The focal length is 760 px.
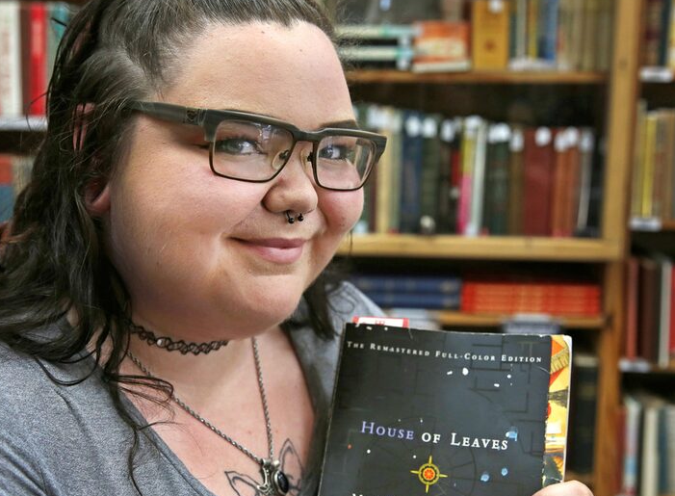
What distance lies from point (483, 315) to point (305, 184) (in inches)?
63.4

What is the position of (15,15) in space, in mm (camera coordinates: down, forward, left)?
(-699, 2272, 968)

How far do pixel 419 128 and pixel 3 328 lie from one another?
1706 mm

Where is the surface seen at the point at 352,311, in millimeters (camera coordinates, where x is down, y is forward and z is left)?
(106, 1264, -26)

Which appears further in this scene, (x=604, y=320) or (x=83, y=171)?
(x=604, y=320)

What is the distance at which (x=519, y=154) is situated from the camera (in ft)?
7.71

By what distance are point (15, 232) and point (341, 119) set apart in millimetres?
467

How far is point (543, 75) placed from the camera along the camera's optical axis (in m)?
2.34

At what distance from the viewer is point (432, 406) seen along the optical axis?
0.93m

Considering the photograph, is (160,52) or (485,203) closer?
(160,52)

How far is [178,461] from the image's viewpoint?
0.87 meters

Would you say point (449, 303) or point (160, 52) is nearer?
point (160, 52)

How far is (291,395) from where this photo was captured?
1084 millimetres

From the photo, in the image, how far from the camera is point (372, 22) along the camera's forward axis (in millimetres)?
2295

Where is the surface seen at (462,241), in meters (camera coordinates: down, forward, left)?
(-0.02, 2.33, -0.39)

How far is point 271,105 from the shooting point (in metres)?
0.81

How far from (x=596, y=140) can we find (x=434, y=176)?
0.50 m

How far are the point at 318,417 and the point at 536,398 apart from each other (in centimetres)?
32

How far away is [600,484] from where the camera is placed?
2.38 meters

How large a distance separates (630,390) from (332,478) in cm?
189

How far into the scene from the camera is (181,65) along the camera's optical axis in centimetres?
82
